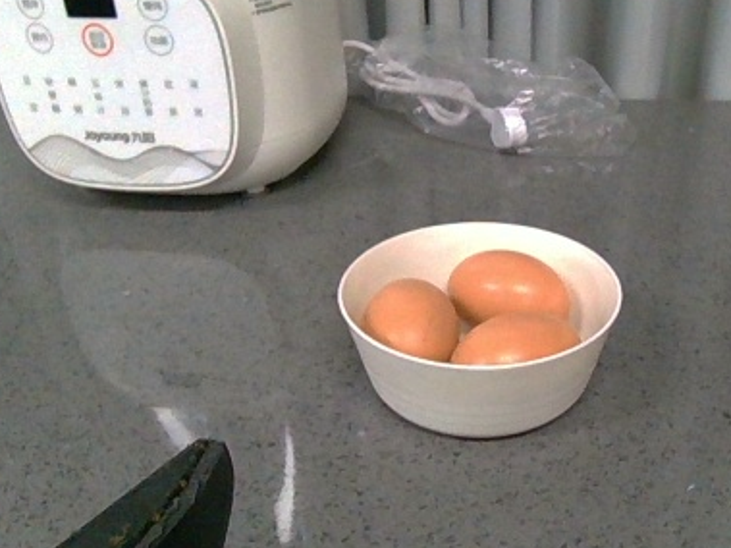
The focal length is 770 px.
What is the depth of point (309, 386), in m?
0.336
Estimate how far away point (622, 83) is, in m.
0.719
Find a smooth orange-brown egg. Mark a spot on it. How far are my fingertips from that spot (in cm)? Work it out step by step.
Where the fingertips would meet: pixel (526, 462), depth ≈ 10.0 cm
Smooth orange-brown egg: pixel (514, 336), depth ≈ 29.2 cm
Forward = object depth - fingertip depth = 29.2 - 10.0 = 19.2 cm
Right of the fingertips ≈ 1.0 cm
Down from the fingertips ≈ -0.5 cm
Distance = √(forward² + right² + down²) = √(19.2² + 1.0² + (-0.5)²) = 19.2 cm
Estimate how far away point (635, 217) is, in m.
0.487
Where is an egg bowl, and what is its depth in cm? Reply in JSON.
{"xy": [454, 400], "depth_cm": 28.5}
